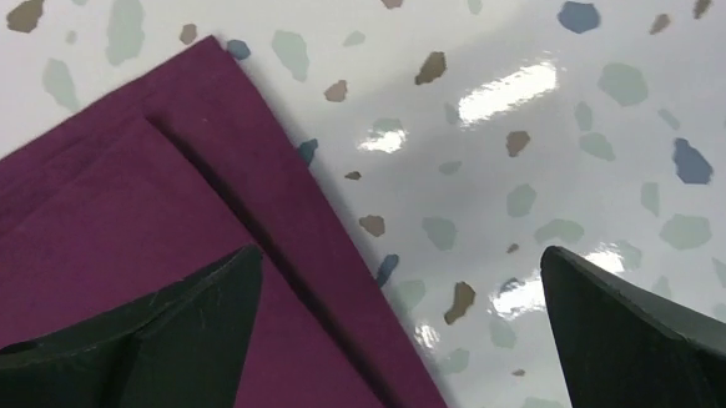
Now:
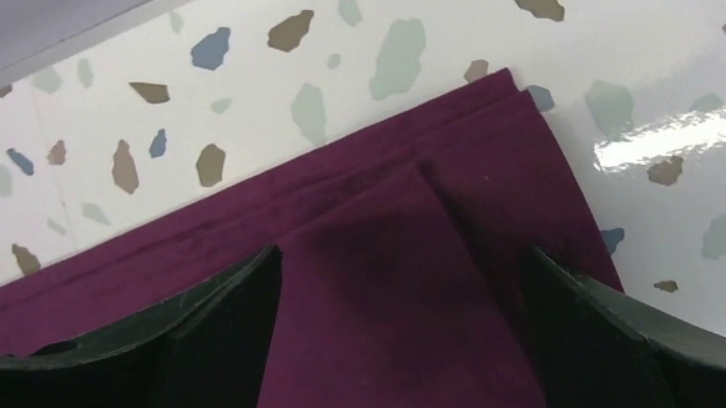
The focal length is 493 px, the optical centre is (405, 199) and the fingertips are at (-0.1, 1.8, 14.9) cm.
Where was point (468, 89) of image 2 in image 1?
[186, 53]
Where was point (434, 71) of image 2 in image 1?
[156, 37]
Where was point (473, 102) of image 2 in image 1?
[191, 64]
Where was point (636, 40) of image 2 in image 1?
out of view
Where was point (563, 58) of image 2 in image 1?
[250, 16]
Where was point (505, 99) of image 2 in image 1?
[215, 59]
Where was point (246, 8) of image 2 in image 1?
out of view
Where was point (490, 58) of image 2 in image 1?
[197, 21]
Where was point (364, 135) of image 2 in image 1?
[110, 99]
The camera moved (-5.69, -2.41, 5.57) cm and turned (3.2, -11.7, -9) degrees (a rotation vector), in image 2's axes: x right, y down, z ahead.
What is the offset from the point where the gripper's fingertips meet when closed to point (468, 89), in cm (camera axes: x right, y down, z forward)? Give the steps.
Match in image 1: (186, 53)
Lens distortion: small
Corrected for the turn = (186, 53) rotated by (-3.2, 11.7, 9) degrees = (321, 68)
Shift in x = 321 - 468 = -147 px
Pixels from centre = 321 - 405 = -84 px
Depth = (focal length * move right - pixels from centre * move ahead) / shift = (493 * (-5.69) - (-84) * 5.57) / (-147) = (-2805.17 - (-467.88)) / (-147) = -2337.29 / (-147) = 15.9 cm
Right of the camera = (x - centre x) * depth / focal length = (468 - 405) * 15.9 / 493 = 2.0 cm
Down from the camera = (y - centre y) * depth / focal length = (89 - 199) * 15.9 / 493 = -3.5 cm
Offset = (right, down, depth) - fingertips = (2.0, -3.5, 15.9) - (-0.1, 1.8, 14.9) = (2.1, -5.3, 1.0) cm
Between the fingers? no
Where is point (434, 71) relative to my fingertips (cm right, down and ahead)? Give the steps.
Match in image 1: (156, 37)
Lens distortion: small
Corrected for the turn = (156, 37) rotated by (-3.2, 11.7, 9) degrees = (298, 51)
Shift in x = 298 - 434 = -136 px
Pixels from centre = 298 - 405 = -107 px
Depth = (focal length * move right - pixels from centre * move ahead) / shift = (493 * (-5.69) - (-107) * 5.57) / (-136) = (-2805.17 - (-595.99)) / (-136) = -2209.18 / (-136) = 16.2 cm
Right of the camera = (x - centre x) * depth / focal length = (434 - 405) * 16.2 / 493 = 1.0 cm
Down from the camera = (y - centre y) * depth / focal length = (71 - 199) * 16.2 / 493 = -4.2 cm
Offset = (right, down, depth) - fingertips = (1.0, -4.2, 16.2) - (-0.1, 1.8, 14.9) = (1.1, -6.0, 1.3) cm
Between the fingers? no
